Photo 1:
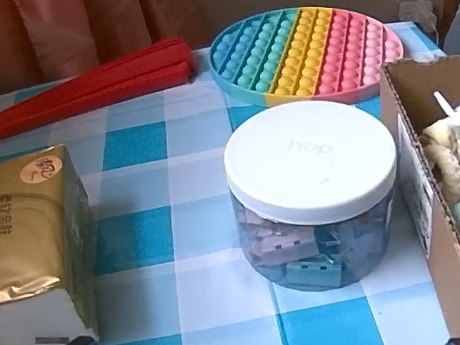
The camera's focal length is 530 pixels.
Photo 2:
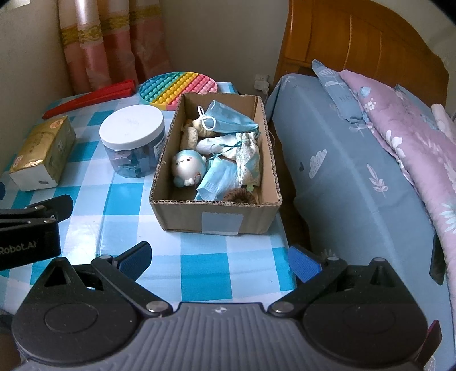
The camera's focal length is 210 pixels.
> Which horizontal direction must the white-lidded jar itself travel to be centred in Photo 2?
right
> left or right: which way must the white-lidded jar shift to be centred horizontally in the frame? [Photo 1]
left
